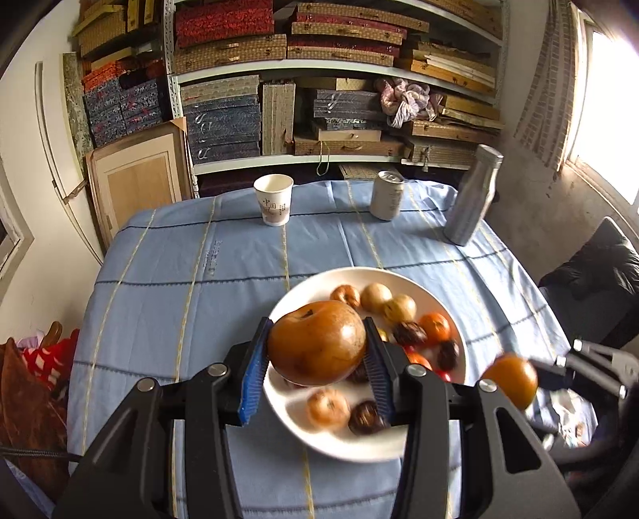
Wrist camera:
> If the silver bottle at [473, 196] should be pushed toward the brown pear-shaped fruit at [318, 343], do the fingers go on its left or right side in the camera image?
right
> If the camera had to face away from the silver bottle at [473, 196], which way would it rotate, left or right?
left
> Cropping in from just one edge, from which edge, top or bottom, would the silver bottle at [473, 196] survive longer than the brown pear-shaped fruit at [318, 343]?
bottom
